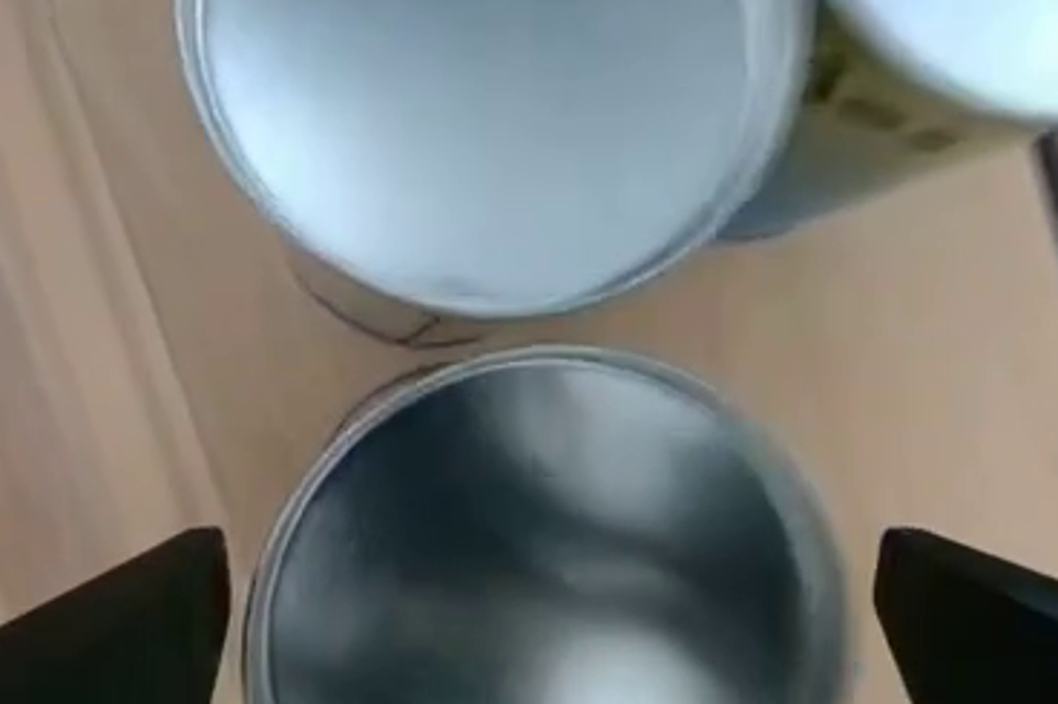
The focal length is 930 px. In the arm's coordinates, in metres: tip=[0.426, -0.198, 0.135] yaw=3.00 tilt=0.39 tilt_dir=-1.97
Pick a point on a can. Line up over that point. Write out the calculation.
Can: at (495, 56)
Where the gripper would land: (473, 482)
Offset right in the image ≈ -0.011 m (measured parallel to the ground, though from here the point appears right of the landing spot)
Offset up in the image ≈ 0.054 m
Image right, in the arm's axes = (cos(yaw), sin(yaw)) = (cos(3.00), sin(3.00)) = (-0.990, 0.141)
Image up, in the arm's axes = (-sin(yaw), cos(yaw)) = (-0.141, -0.990)
Move = offset right × image right + offset up × image up = -0.011 × (-0.990, 0.141) + 0.054 × (-0.141, -0.990) = (0.003, -0.055) m
Goal = tip + move = (0.426, -0.198) + (0.003, -0.055) = (0.429, -0.253) m
Length of the move = √(0.003² + (-0.055)²) = 0.055 m
Lined up to begin with (within 0.02 m)? 0.055 ≥ 0.02, so no
